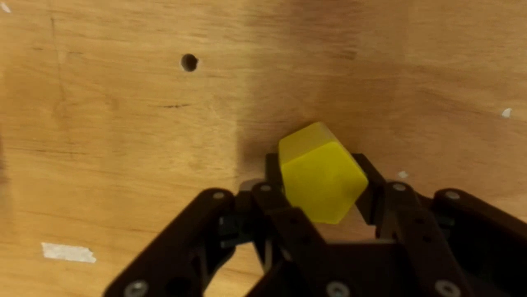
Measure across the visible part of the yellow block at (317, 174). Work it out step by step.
Real size ≈ 5.1 cm
Endpoints: (284, 137), (348, 210)
Size in pixels = sqrt((348 - 284)^2 + (210 - 137)^2) = 97 px
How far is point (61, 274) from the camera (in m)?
0.23
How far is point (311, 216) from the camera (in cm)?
14.3
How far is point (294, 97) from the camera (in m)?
0.17
